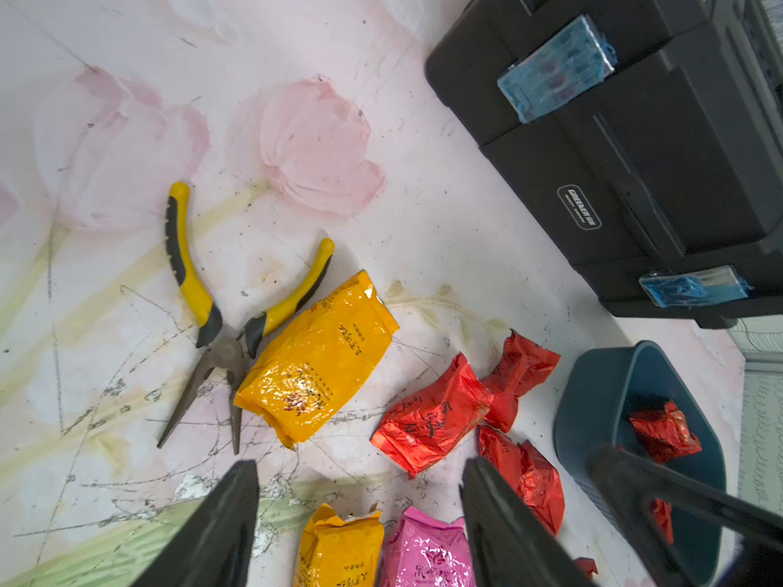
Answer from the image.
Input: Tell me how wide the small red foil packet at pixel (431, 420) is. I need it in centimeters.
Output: 4.9cm
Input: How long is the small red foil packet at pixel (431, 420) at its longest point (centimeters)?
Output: 9.1cm
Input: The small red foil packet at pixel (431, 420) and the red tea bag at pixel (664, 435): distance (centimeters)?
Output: 34.4cm
